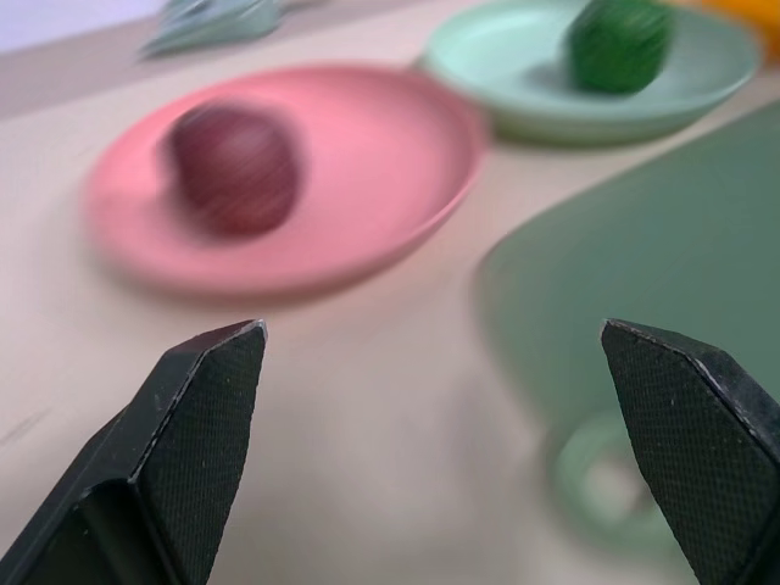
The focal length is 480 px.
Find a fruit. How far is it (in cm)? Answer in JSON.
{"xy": [230, 165], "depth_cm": 20.0}
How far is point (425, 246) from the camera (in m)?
0.216
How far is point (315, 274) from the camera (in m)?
0.196
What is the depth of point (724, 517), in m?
0.065
